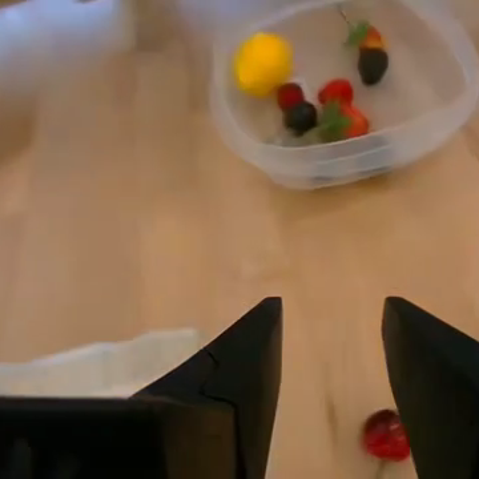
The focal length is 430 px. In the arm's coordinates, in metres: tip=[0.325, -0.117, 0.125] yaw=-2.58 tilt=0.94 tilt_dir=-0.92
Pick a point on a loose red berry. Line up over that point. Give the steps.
Loose red berry: at (385, 435)
Where the gripper would land: (340, 424)
Error right in the picture ≈ 0.021 m
Error up in the picture ≈ -0.008 m
Picture right, in the arm's axes = (cos(yaw), sin(yaw)) = (cos(-2.58), sin(-2.58)) = (-0.846, -0.533)
Picture up, in the arm's axes = (-sin(yaw), cos(yaw)) = (0.533, -0.846)
Move = error right × picture right + error up × picture up = 0.021 × (-0.846, -0.533) + (-0.008) × (0.533, -0.846) = (-0.022, -0.004) m
New position = tip + move = (0.325, -0.117) + (-0.022, -0.004) = (0.303, -0.121) m
Length of the move = √((-0.022)² + (-0.004)²) = 0.022 m
Lined up to begin with (within 0.02 m)? 0.022 ≥ 0.02, so no
